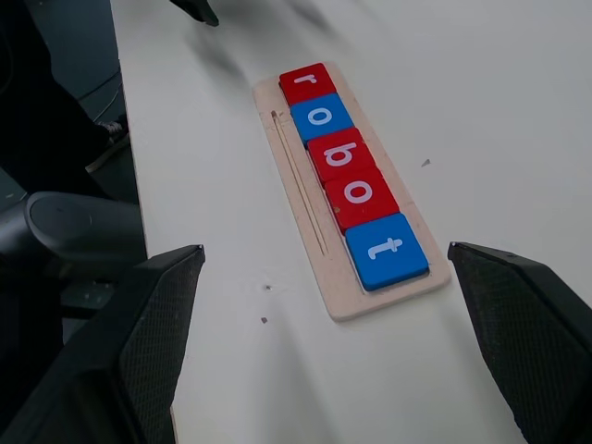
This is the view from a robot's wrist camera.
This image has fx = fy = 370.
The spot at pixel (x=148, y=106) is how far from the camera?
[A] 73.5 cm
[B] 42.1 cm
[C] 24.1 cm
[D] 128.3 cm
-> [C] 24.1 cm
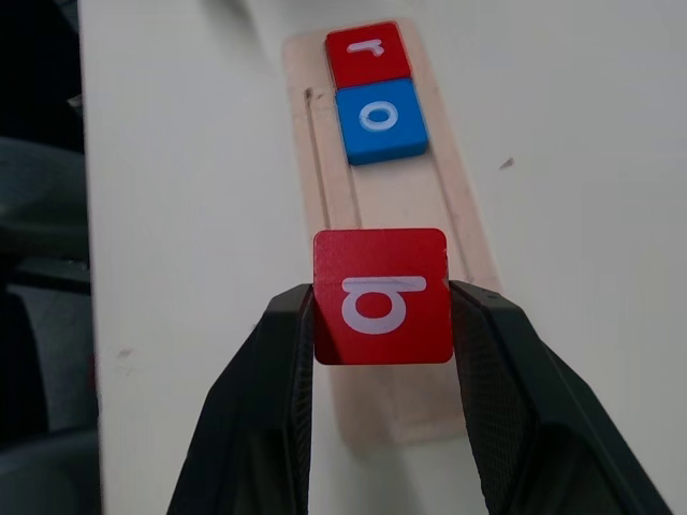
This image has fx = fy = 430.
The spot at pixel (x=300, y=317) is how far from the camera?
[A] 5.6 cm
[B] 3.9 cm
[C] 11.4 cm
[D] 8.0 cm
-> [D] 8.0 cm
